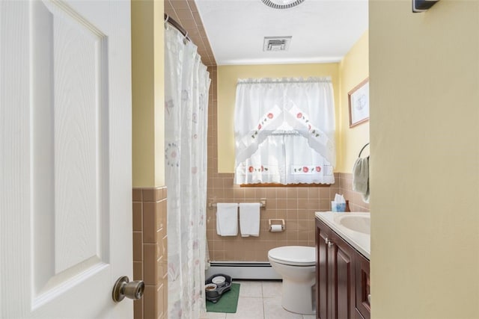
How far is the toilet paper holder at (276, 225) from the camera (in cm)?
282.0
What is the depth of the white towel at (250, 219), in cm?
278.5
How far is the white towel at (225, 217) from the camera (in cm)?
280.9
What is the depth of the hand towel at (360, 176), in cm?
148.2
